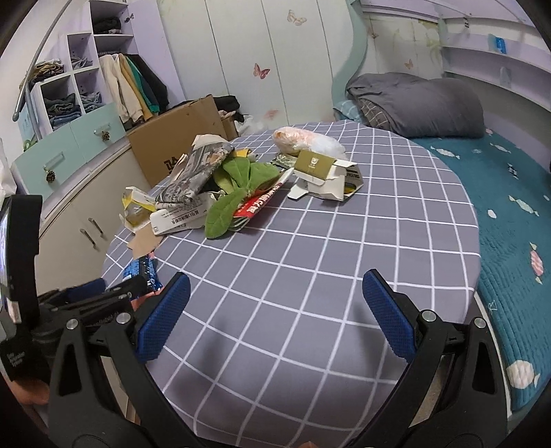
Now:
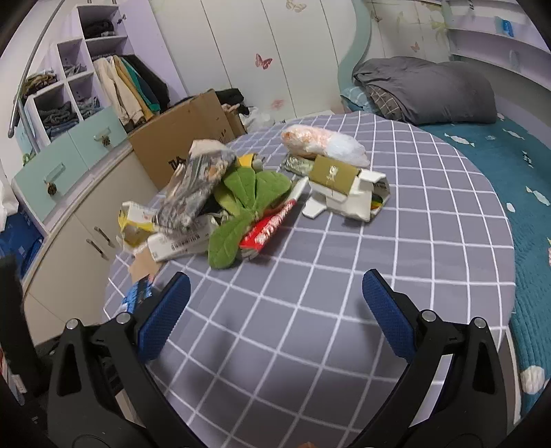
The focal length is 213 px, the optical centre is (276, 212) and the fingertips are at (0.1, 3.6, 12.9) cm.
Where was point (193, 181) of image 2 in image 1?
[195, 166]
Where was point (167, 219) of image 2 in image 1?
[172, 195]
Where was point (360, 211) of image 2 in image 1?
[335, 192]
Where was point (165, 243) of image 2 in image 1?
[166, 217]
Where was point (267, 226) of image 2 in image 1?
[257, 201]
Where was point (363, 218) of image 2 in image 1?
[337, 198]
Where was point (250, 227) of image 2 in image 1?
[243, 202]
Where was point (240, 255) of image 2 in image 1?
[233, 226]
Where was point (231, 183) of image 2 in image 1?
[229, 168]
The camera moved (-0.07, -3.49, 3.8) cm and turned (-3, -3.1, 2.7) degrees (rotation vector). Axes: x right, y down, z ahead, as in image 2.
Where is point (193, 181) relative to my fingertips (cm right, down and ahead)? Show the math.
Match in image 1: (195, 166)
Lens distortion: too large to triangulate
Depth ≈ 23.9 cm
Right of the camera ≈ -10.0 cm
Down from the camera ≈ -3.7 cm
From the fingertips = (right, down, depth) - fingertips = (-10.0, -3.7, 23.9) - (0.1, 3.6, 12.9) = (-10.1, -7.3, 11.0) cm
Between the fingers? no
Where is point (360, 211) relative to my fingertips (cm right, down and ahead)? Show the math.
Match in image 1: (335, 192)
Lens distortion: small
Corrected for the turn = (335, 192) rotated by (3, 3.1, -2.7) degrees = (347, 177)
Parallax in y = 177 - 211 = -34 px
Pixels from centre = 177 - 212 = -35 px
Depth = (focal length × move down - pixels from centre × move ahead) / parallax = (213 × (-3.49) - (-35) × 3.8) / (-34) = (-743.37 - (-133)) / (-34) = -610.37 / (-34) = 18.0 cm
Right of the camera ≈ 7.5 cm
Down from the camera ≈ -0.1 cm
From the fingertips = (right, down, depth) - fingertips = (7.5, -0.1, 18.0) - (0.1, 3.6, 12.9) = (7.4, -3.7, 5.1) cm
Between the fingers? no
